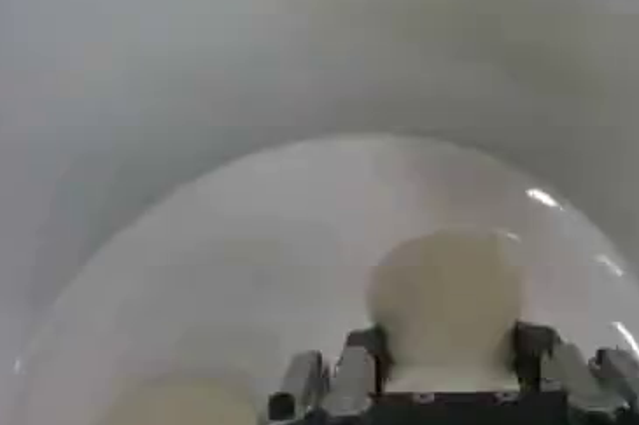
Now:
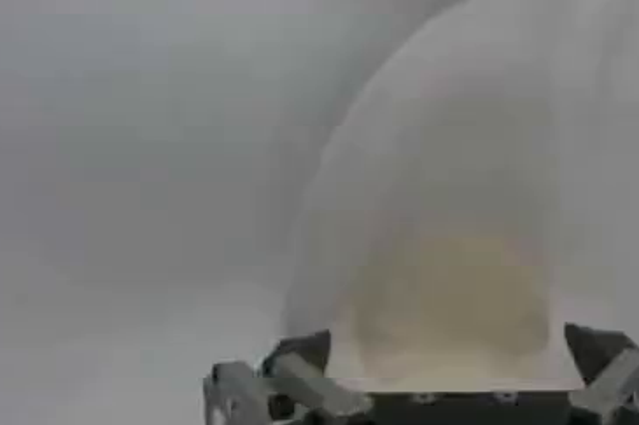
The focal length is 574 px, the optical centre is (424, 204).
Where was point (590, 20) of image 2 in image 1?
[346, 193]
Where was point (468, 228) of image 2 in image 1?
[211, 378]
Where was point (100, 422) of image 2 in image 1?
out of view
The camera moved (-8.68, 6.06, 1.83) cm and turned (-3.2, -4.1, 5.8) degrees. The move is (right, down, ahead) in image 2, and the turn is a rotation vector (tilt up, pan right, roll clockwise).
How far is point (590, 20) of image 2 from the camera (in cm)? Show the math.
Match in image 1: (346, 193)
Lens distortion: small
Without the rotation = (346, 193) rotated by (3.2, 4.1, -5.8) degrees = (385, 167)
Shift in x = 385 - 590 = -205 px
Pixels from centre = 385 - 424 = -39 px
Depth = (focal length * move right - pixels from centre * move ahead) / shift = (574 * (-8.68) - (-39) * 1.83) / (-205) = (-4982.32 - (-71.37)) / (-205) = -4910.95 / (-205) = 24.0 cm
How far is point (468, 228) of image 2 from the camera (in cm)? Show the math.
Match in image 1: (211, 378)
Lens distortion: small
Without the rotation = (211, 378) rotated by (3.2, 4.1, -5.8) degrees = (276, 358)
Shift in x = 276 - 468 = -192 px
Pixels from centre = 276 - 424 = -148 px
Depth = (focal length * move right - pixels from centre * move ahead) / shift = (574 * (-8.68) - (-148) * 1.83) / (-192) = (-4982.32 - (-270.84)) / (-192) = -4711.48 / (-192) = 24.5 cm
